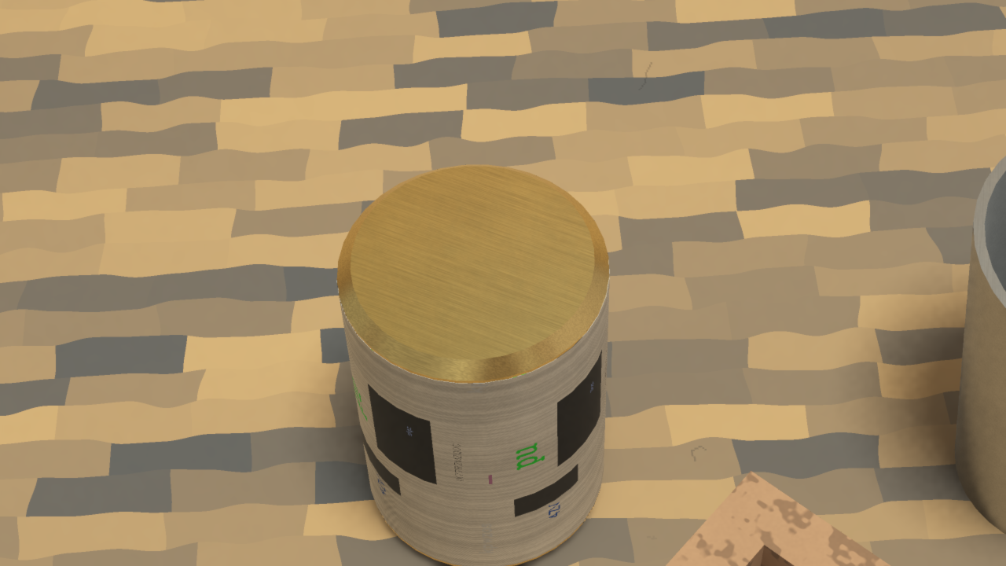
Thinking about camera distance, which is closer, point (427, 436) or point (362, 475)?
point (427, 436)

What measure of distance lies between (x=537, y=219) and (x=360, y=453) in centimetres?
12.5

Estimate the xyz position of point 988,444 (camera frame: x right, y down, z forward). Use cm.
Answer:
(14.1, 4.7, 53.7)

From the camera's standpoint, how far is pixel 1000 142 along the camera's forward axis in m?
0.662

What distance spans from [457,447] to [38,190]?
0.233m

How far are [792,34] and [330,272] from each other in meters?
0.201

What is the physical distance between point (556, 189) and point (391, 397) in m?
0.074

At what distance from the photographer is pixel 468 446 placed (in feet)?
1.654

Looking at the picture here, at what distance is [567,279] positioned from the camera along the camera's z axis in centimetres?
49.2

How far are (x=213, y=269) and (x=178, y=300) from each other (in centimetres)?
1.7

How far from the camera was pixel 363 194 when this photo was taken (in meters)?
0.655

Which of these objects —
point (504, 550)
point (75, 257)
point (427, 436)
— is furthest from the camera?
point (75, 257)

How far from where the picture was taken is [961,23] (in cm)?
69.8

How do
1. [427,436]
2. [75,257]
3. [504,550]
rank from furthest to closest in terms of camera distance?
[75,257], [504,550], [427,436]

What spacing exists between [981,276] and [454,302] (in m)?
0.140

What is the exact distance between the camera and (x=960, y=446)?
566 mm

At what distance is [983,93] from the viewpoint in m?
0.676

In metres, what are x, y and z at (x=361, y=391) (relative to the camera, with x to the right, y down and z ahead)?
(-0.040, 0.030, 0.517)

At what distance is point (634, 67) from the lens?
68.9 centimetres

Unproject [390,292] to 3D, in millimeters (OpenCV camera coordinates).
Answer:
(-30, 2, 492)

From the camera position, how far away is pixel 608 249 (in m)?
0.638

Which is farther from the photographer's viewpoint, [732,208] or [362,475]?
[732,208]
